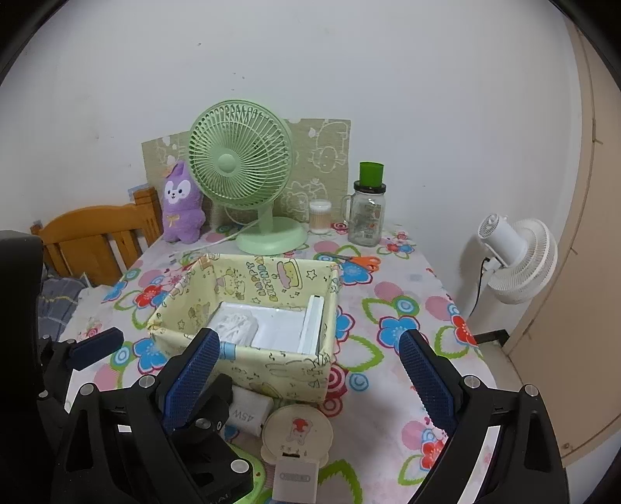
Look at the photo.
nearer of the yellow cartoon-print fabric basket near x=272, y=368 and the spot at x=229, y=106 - The yellow cartoon-print fabric basket near x=272, y=368.
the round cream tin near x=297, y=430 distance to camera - 21cm.
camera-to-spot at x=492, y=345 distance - 106cm.
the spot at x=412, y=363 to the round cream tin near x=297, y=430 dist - 18cm.
